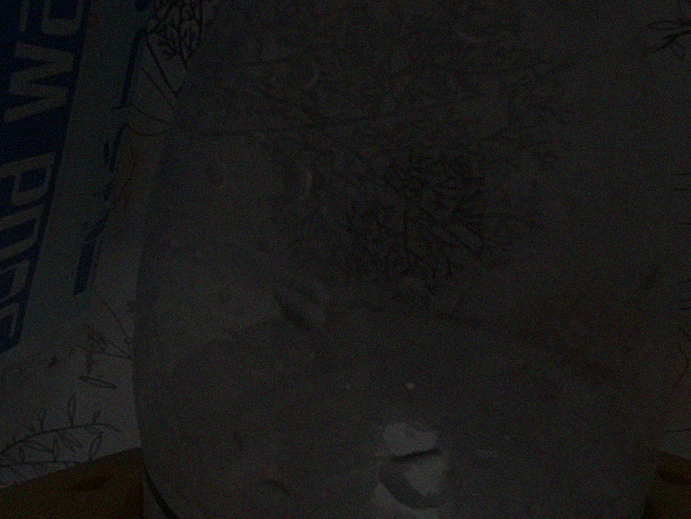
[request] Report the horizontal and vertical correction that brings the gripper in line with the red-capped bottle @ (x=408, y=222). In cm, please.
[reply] 0.5 cm to the right and 2.4 cm up
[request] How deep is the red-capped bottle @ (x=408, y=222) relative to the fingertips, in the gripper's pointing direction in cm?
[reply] 3.3 cm
